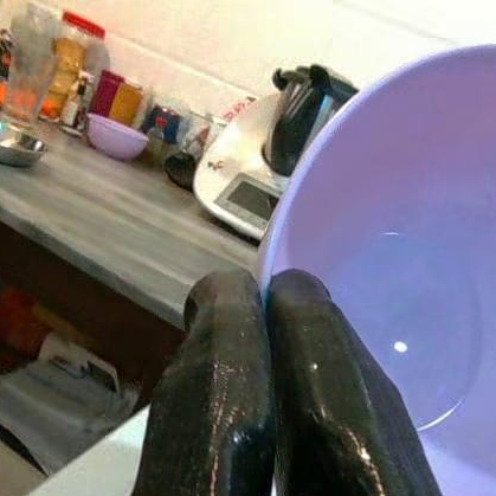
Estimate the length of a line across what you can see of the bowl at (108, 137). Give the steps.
Physical size ≈ 11.7 cm
Edge pixels: (87, 128), (141, 151)
Size in the image = √((141 - 87)² + (151 - 128)²) = 59 px
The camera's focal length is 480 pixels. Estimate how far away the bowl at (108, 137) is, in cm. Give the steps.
Depth = focal length · physical size / size in the image = 480 · 11.7 / 59 = 95.2 cm
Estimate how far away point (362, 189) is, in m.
0.124
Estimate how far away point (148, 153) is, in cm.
111.0
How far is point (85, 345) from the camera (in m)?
1.037
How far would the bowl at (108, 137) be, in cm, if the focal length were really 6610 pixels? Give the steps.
Depth = focal length · physical size / size in the image = 6610 · 11.7 / 59 = 1310.8 cm
